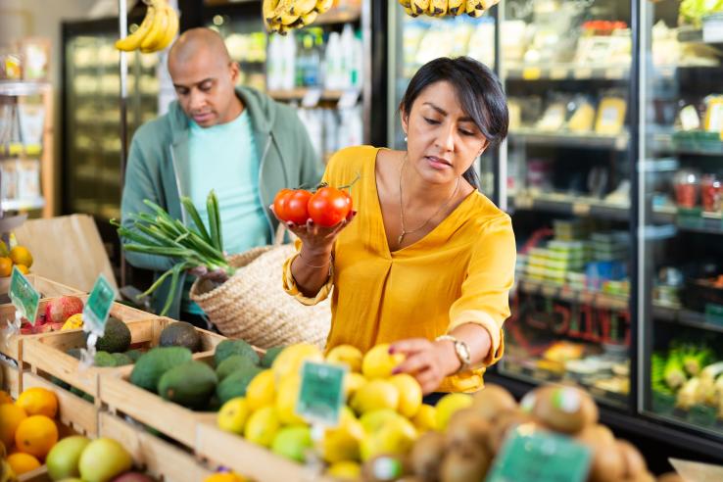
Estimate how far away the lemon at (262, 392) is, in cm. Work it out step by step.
Opposite edges: (261, 371), (261, 407)
Real span ≈ 6.0 cm
Apparent span = 407 − 371 = 36 px
Focal length ≈ 870 px
Distance = focal length × real span / apparent span = 870 × 6.0 / 36 = 145.0 cm
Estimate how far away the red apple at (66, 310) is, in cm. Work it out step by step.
Opposite edges: (44, 314), (83, 303)
Real span ≈ 11.4 cm
Apparent span = √((83 − 44)² + (314 − 303)²) = 41 px
Distance = focal length × real span / apparent span = 870 × 11.4 / 41 = 241.9 cm
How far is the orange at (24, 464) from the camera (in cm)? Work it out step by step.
Opposite edges: (8, 463), (41, 463)
Real span ≈ 6.5 cm
Apparent span = 41 − 8 = 33 px
Distance = focal length × real span / apparent span = 870 × 6.5 / 33 = 171.4 cm
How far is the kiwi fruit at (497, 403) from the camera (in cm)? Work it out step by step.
Opposite edges: (473, 408), (510, 393)
Real span ≈ 5.9 cm
Apparent span = √((510 − 473)² + (408 − 393)²) = 40 px
Distance = focal length × real span / apparent span = 870 × 5.9 / 40 = 128.3 cm
